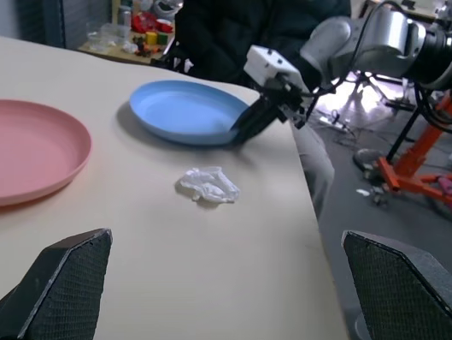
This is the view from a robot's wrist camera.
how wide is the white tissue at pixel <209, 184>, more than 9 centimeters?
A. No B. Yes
A. No

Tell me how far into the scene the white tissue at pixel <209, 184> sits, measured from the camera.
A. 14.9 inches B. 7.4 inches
A. 14.9 inches

